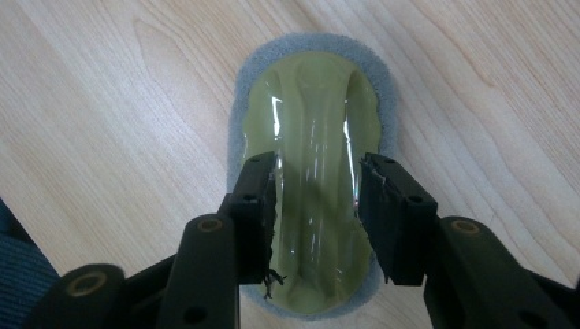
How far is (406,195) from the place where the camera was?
0.075m

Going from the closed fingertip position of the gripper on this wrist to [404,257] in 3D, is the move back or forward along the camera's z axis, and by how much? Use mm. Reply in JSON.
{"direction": "back", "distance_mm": 36}

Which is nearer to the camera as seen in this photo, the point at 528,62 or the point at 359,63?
the point at 359,63

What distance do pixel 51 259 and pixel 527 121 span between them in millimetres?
275

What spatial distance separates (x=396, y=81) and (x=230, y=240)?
0.429 feet

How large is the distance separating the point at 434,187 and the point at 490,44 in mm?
80

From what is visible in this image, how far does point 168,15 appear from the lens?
161 mm

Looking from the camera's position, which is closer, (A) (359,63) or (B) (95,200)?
(A) (359,63)

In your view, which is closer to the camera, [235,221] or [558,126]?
[235,221]

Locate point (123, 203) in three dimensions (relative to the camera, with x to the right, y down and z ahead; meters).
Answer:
(-0.094, 0.022, 0.167)

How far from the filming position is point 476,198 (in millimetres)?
159

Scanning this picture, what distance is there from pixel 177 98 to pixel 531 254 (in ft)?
0.690

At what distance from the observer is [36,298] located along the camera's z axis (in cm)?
20.3

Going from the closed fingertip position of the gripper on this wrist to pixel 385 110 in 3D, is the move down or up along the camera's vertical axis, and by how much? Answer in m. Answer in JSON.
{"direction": "up", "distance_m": 0.032}

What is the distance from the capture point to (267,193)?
0.272 feet

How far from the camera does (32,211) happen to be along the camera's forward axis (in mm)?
170

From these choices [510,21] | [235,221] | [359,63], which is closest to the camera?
[235,221]

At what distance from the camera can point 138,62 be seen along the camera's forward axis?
163mm

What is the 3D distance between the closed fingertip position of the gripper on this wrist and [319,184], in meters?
0.008

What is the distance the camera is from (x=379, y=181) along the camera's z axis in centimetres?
8.6

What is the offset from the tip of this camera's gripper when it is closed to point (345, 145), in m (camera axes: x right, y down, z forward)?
(0.014, -0.014, 0.010)

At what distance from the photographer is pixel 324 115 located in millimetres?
120

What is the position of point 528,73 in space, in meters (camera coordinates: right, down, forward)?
(0.125, -0.048, 0.155)

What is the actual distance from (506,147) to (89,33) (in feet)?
0.773

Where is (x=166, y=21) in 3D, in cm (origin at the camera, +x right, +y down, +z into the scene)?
(-6.7, -7.8, 16.2)

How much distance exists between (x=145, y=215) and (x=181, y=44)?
9.7 centimetres

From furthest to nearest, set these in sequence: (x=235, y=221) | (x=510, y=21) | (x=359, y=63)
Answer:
1. (x=510, y=21)
2. (x=359, y=63)
3. (x=235, y=221)
